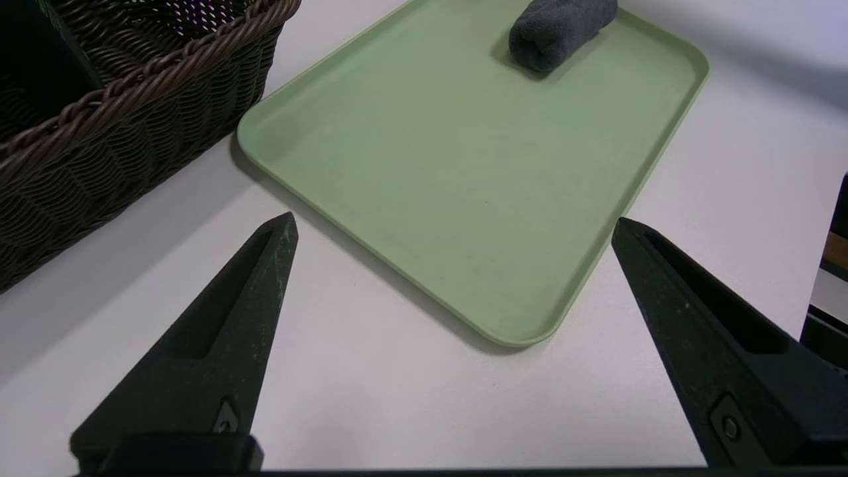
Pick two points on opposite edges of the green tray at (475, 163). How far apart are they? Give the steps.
Actual span: about 27.2 cm
Edge pixels: (345, 45), (625, 212)
Span in the image = sqrt((625 - 345)^2 + (212 - 45)^2) = 326 px
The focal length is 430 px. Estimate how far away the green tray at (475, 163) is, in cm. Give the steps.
Distance from the camera = focal length * actual span / span in the image = 430 * 27.2 / 326 = 35.9 cm
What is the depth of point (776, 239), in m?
0.327
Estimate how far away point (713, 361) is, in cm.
8.1
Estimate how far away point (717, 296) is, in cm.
8.9
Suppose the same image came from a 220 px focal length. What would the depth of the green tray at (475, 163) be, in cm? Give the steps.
Distance from the camera = focal length * actual span / span in the image = 220 * 27.2 / 326 = 18.4 cm
